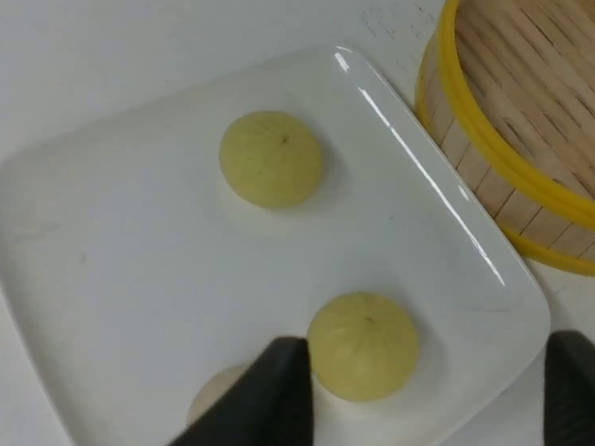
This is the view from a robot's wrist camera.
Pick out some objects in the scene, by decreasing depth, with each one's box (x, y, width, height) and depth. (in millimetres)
1. yellow-green round dumpling: [219, 111, 104, 98], 381 mm
2. yellow-green round dumpling: [307, 292, 112, 109], 342 mm

